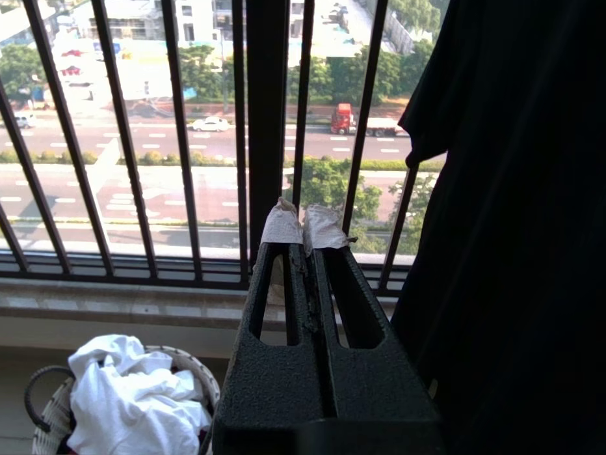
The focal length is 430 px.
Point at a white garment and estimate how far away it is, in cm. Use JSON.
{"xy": [140, 413], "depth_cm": 83.1}
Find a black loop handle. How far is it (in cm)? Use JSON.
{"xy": [59, 369], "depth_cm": 94.4}
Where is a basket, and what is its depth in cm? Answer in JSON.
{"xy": [53, 429], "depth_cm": 91.7}
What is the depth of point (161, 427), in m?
0.83
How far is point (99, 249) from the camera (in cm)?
116.5
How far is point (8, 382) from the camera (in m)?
1.33
